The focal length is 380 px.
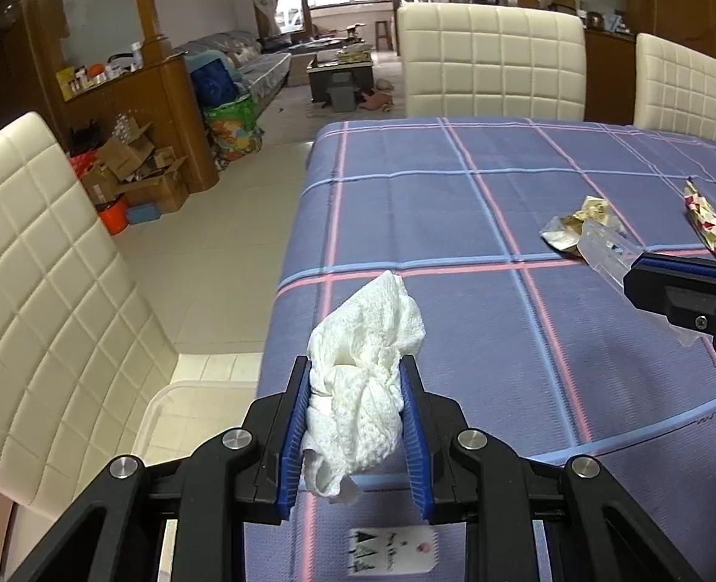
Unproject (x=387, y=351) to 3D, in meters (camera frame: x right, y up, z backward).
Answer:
(0.009, -0.019, -0.118)

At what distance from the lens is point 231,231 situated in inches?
70.26

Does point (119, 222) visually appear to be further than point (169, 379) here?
Yes

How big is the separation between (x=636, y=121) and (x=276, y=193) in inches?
69.46

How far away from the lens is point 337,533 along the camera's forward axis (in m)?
0.162

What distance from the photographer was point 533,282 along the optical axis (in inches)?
10.84

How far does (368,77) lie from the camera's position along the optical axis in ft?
9.472

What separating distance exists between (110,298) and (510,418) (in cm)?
52.0

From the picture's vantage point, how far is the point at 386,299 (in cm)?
13.1

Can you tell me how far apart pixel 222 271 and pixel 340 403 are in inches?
61.92

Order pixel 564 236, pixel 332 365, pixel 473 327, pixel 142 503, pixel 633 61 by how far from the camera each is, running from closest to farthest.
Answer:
pixel 142 503
pixel 332 365
pixel 473 327
pixel 564 236
pixel 633 61

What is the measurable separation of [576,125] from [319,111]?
115.06 inches

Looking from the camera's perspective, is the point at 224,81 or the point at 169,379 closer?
the point at 169,379

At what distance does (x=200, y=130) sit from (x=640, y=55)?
7.214 feet

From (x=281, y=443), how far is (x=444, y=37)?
729mm

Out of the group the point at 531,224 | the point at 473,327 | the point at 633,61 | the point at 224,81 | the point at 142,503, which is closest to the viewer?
the point at 142,503

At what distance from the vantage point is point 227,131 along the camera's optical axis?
228.6 centimetres

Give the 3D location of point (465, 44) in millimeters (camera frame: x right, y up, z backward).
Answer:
(203, 462, -582)

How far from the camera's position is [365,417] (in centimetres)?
9.7

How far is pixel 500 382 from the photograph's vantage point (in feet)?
0.713

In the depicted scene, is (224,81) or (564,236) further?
(224,81)

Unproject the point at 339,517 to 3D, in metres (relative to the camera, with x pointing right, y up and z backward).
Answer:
(-0.009, -0.116, -0.169)

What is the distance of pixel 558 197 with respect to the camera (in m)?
0.363
